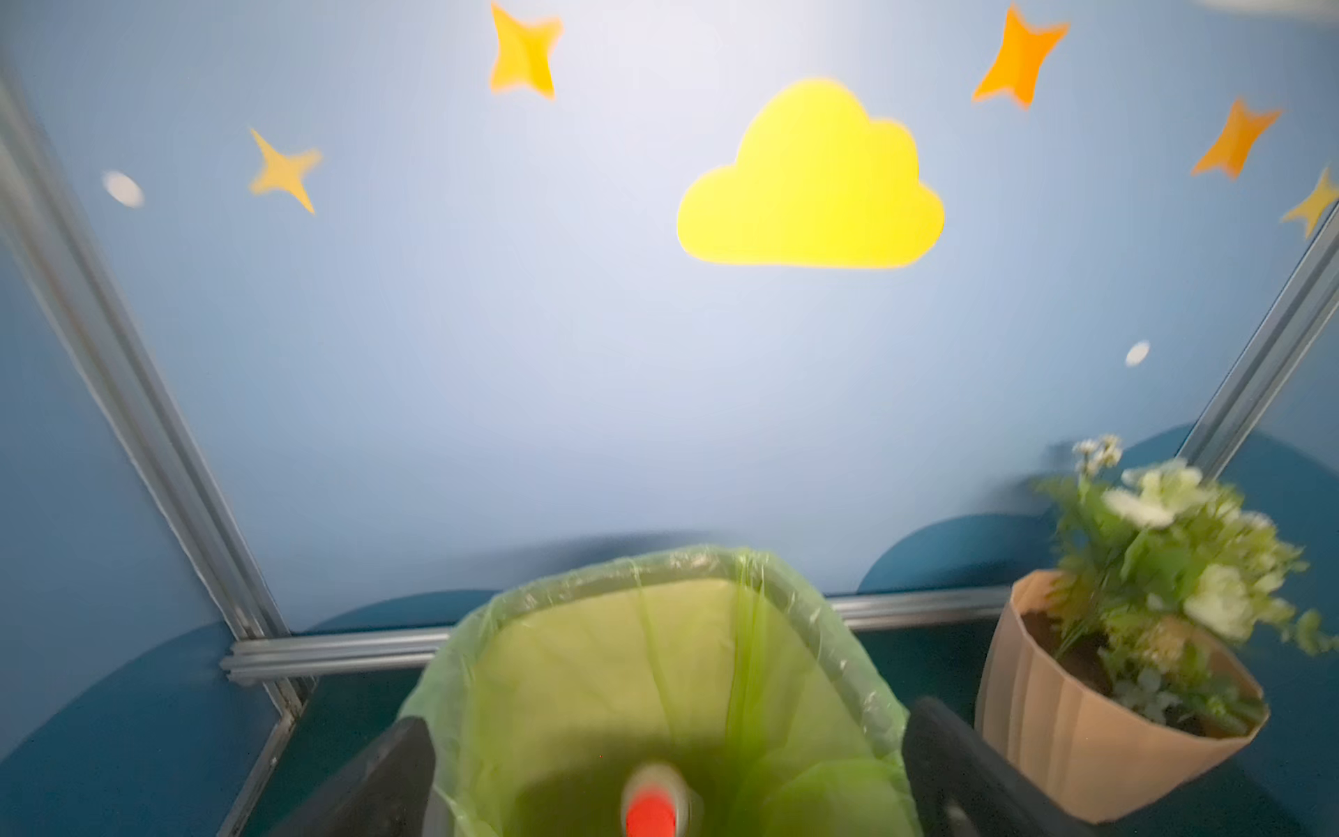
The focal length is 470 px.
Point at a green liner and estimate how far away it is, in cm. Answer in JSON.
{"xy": [579, 667], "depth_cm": 35.6}
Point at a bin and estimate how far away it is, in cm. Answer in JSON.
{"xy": [653, 566], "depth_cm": 34.3}
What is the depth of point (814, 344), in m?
0.457
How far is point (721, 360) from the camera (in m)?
0.453
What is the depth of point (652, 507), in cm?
53.6
